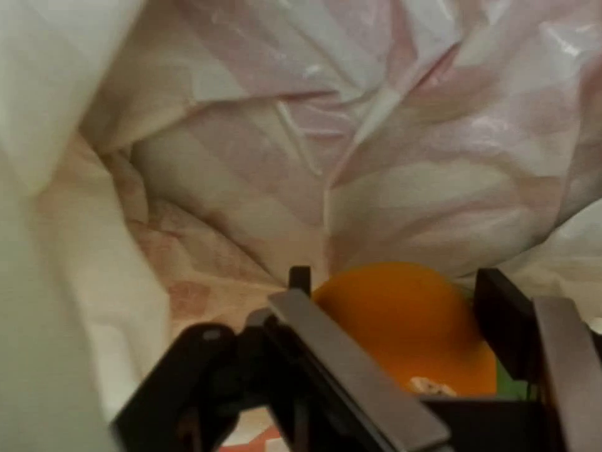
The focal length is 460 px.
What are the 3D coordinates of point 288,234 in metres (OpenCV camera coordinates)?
(-0.006, 0.004, 0.223)

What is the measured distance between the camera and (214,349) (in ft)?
0.345

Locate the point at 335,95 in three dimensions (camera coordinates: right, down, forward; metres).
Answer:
(0.013, -0.051, 0.181)

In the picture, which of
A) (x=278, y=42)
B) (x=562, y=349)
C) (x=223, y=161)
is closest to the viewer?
(x=562, y=349)

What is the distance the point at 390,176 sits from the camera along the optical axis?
209mm

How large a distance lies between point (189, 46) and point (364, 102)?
7.0 centimetres

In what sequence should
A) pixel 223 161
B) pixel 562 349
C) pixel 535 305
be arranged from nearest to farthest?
pixel 562 349 → pixel 535 305 → pixel 223 161

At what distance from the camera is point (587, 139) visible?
0.201 meters

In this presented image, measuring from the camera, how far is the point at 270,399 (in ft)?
0.385

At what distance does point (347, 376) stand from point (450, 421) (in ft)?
0.068

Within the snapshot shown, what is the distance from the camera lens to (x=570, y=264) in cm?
21.0

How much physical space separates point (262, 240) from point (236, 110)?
66mm

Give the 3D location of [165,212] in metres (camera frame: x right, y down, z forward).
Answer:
(-0.062, -0.006, 0.212)

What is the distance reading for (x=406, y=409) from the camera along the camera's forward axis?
3.09 inches

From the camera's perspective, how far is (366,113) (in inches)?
7.32

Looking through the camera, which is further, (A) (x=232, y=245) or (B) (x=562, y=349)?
(A) (x=232, y=245)

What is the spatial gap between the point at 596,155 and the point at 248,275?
170 mm

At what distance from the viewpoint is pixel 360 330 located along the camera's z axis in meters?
0.141

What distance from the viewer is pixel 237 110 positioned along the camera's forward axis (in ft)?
0.609

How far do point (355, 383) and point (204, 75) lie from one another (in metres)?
0.132

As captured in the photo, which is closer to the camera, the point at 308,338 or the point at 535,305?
the point at 308,338

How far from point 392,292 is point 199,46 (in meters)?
0.112

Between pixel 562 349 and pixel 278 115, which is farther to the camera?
pixel 278 115
